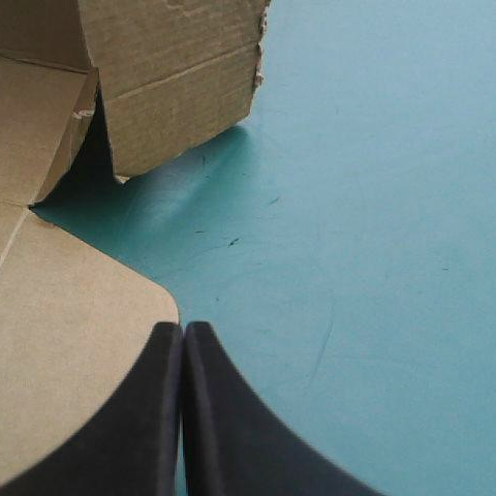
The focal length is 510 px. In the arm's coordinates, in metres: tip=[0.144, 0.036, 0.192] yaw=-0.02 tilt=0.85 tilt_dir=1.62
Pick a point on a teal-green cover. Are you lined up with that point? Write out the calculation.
Teal-green cover: pixel (364, 259)
Where the gripper would land if lowered straight down: (198, 419)
Error right in the image ≈ 0.083 m
Error up in the image ≈ 0.076 m
Image right, in the arm's axes = (cos(yaw), sin(yaw)) = (cos(-0.02), sin(-0.02)) = (1.000, -0.020)
Image up, in the arm's axes = (-sin(yaw), cos(yaw)) = (0.020, 1.000)
Move = error right × image right + error up × image up = 0.083 × (1.000, -0.020) + 0.076 × (0.020, 1.000) = (0.085, 0.074) m
Target = tip + move = (0.144, 0.036) + (0.085, 0.074) = (0.229, 0.110) m
Distance to move = √(0.085² + 0.074²) = 0.113 m
Lined up (within 0.02 m)? 0.113 ≥ 0.02, so no
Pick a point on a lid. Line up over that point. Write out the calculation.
Lid: pixel (3, 342)
Where the gripper would land if lowered straight down: (198, 419)
Error right in the image ≈ -0.093 m
Error up in the image ≈ 0.033 m
Image right, in the arm's axes = (cos(yaw), sin(yaw)) = (cos(-0.02), sin(-0.02)) = (1.000, -0.020)
Image up, in the arm's axes = (-sin(yaw), cos(yaw)) = (0.020, 1.000)
Move = error right × image right + error up × image up = -0.093 × (1.000, -0.020) + 0.033 × (0.020, 1.000) = (-0.092, 0.035) m
Target = tip + move = (0.144, 0.036) + (-0.092, 0.035) = (0.052, 0.071) m
Distance to move = √((-0.092)² + 0.035²) = 0.098 m
Lined up to begin with (within 0.02 m)? 0.098 ≥ 0.02, so no
